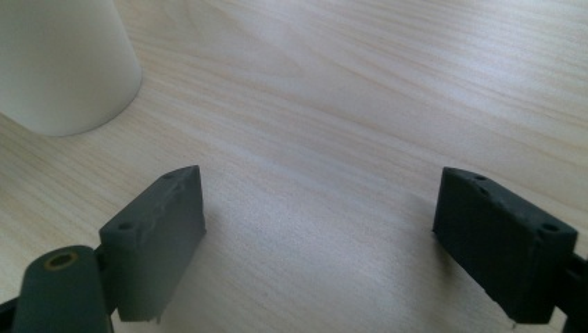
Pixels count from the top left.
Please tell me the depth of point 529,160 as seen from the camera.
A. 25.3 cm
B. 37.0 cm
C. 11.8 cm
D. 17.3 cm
C
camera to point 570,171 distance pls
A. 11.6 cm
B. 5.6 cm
A
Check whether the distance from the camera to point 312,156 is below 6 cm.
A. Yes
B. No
B
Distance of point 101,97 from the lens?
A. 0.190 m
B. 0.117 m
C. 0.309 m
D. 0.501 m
B
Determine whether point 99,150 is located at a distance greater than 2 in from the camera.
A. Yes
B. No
A
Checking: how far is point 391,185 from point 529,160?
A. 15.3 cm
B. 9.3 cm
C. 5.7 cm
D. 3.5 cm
C
